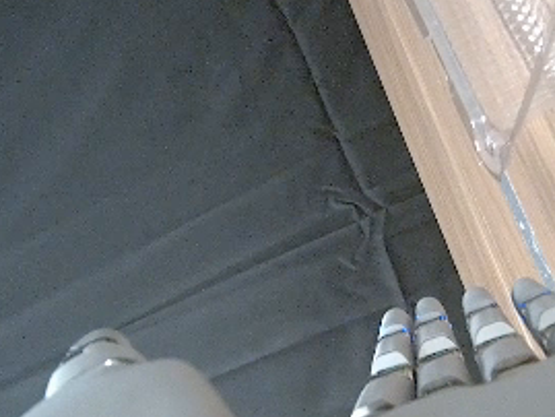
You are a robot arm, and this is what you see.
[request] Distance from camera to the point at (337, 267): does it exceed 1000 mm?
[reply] No
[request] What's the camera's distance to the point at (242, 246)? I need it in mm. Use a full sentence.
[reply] The point at (242, 246) is at a depth of 613 mm.
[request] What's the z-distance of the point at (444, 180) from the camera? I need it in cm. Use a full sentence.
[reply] The point at (444, 180) lies at roughly 43.9 cm from the camera.
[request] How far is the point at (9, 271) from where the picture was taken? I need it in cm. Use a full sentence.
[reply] The point at (9, 271) is at a depth of 70.4 cm.
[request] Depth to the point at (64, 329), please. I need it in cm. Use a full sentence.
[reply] From where the picture was taken, the point at (64, 329) is about 64.9 cm away.
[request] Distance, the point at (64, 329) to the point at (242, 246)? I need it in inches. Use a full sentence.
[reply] A string stretched from the point at (64, 329) to the point at (242, 246) would measure 9.8 in.
